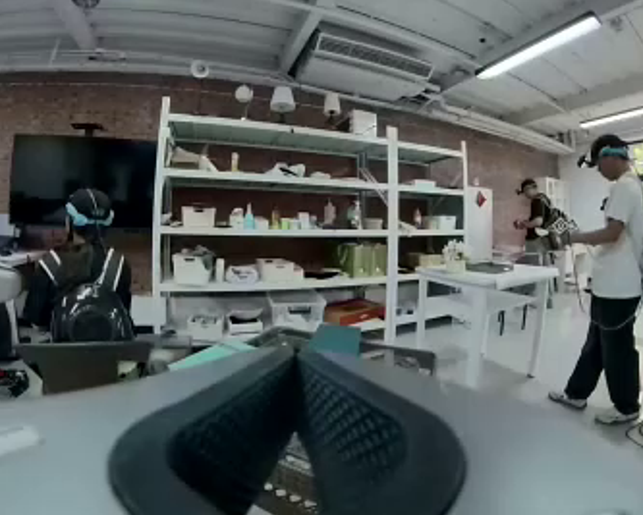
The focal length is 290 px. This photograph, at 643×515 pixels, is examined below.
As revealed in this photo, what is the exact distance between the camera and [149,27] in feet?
6.056

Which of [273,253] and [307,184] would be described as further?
[273,253]

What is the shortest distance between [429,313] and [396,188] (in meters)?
1.284

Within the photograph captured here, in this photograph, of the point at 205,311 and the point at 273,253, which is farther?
the point at 273,253

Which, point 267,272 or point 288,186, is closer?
point 267,272

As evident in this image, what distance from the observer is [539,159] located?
4.380 meters

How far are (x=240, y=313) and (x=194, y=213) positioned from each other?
2.783 ft

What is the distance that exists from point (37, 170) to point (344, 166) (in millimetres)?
2796

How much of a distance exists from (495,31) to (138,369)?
3.502m

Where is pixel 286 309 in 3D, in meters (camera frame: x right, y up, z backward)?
(-0.254, -0.391, -2.162)

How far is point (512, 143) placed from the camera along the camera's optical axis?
13.324ft

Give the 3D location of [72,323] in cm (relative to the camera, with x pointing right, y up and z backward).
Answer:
(-82.5, -25.4, -79.1)

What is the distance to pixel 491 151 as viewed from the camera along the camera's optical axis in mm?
3855

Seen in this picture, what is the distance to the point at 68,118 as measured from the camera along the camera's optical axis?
190.8 centimetres

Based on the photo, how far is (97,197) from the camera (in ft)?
3.311

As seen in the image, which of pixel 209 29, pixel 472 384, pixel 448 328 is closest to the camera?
pixel 472 384

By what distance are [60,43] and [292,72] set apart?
2488mm

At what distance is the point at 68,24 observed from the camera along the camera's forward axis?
1.408 metres

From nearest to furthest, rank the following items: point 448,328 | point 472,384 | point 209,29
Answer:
point 472,384, point 209,29, point 448,328

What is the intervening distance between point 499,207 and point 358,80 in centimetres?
289.0

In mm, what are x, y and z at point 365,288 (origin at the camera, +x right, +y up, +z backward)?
(474, -334, -3132)

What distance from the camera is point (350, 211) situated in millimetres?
2542

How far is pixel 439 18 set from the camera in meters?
1.883
